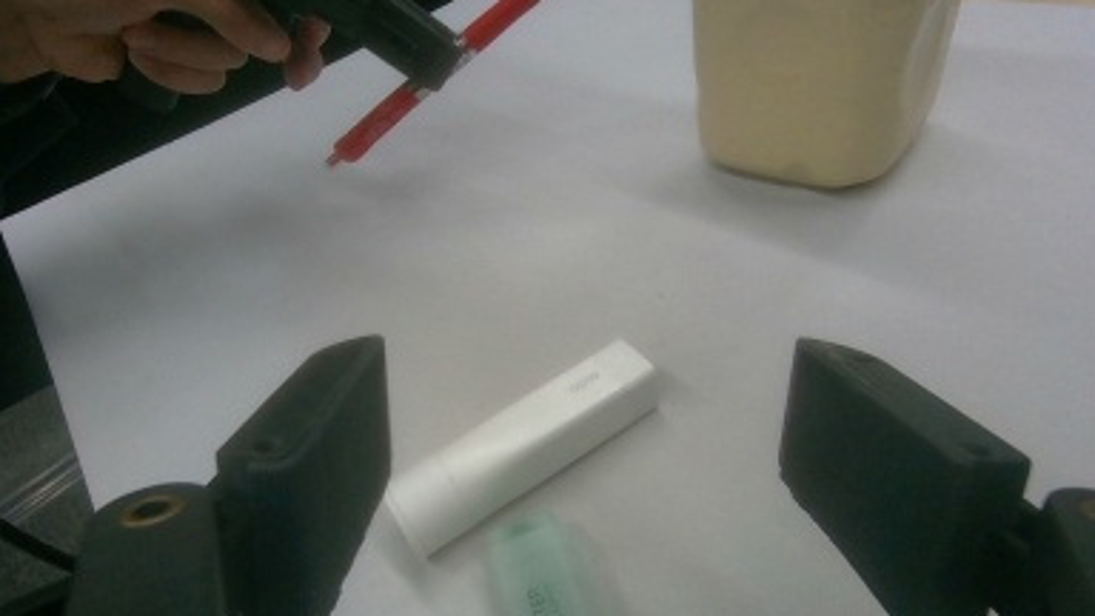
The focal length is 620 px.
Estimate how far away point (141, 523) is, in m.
0.062
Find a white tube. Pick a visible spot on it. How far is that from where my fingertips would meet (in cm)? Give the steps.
Where the fingertips would meet: pixel (578, 369), depth: about 11.2 cm
White tube: pixel (526, 437), depth: about 18.0 cm
Forward = object depth - fingertip depth = 18.0 - 11.2 = 6.8 cm
Right of the fingertips: about -1.0 cm
Down from the fingertips: about 2.4 cm
Total distance = sqrt(forward^2 + right^2 + down^2) = sqrt(6.8^2 + (-1.0)^2 + 2.4^2) = 7.3 cm
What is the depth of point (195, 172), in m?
0.417
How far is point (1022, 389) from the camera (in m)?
0.180
